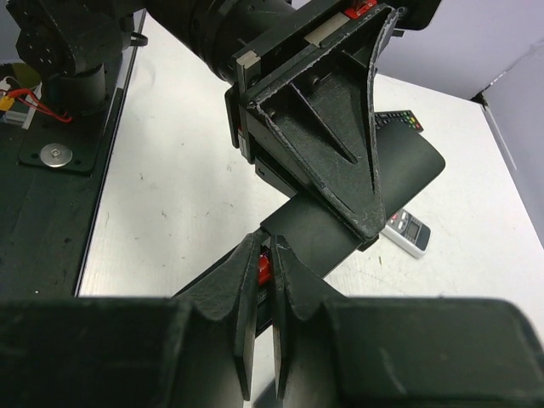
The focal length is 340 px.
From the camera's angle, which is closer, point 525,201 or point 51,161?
point 51,161

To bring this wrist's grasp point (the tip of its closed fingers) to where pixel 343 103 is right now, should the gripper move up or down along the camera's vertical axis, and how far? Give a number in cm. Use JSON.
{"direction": "up", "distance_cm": 6.9}

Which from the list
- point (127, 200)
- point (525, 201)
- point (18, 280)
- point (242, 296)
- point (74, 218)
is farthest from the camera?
point (525, 201)

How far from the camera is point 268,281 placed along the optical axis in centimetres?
14.5

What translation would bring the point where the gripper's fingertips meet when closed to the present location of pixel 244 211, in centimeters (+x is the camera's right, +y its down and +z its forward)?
(-2.8, -0.9, 25.7)

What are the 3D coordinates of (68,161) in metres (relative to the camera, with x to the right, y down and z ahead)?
(-0.214, -0.044, 0.352)

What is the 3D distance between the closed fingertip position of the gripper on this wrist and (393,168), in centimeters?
7.4

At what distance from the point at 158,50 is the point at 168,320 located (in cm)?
52.9

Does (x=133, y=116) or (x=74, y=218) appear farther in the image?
(x=133, y=116)

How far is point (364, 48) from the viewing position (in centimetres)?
18.1

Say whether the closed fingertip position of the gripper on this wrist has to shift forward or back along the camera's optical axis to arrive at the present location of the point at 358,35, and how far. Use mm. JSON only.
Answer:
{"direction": "forward", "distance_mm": 22}

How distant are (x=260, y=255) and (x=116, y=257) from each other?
237 millimetres

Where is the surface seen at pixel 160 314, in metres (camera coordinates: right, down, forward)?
(-0.011, 0.011, 0.033)

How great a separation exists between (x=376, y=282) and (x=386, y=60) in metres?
0.507

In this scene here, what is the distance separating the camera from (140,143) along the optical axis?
40.1 centimetres

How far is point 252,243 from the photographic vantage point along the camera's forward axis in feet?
0.435

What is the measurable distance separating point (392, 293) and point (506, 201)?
0.355 meters

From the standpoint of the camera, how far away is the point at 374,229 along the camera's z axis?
14.7cm

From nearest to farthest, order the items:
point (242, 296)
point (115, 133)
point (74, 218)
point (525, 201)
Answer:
point (242, 296), point (74, 218), point (115, 133), point (525, 201)

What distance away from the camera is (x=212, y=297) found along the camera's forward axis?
0.261 feet

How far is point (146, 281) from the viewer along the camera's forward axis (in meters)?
0.330

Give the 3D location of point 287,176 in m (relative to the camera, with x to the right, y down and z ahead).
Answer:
(0.009, -0.014, 0.177)

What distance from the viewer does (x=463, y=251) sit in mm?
507

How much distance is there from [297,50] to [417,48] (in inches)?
25.22

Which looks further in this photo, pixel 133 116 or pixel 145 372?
pixel 133 116

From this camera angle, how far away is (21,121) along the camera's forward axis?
0.360 metres

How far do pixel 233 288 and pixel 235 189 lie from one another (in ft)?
1.093
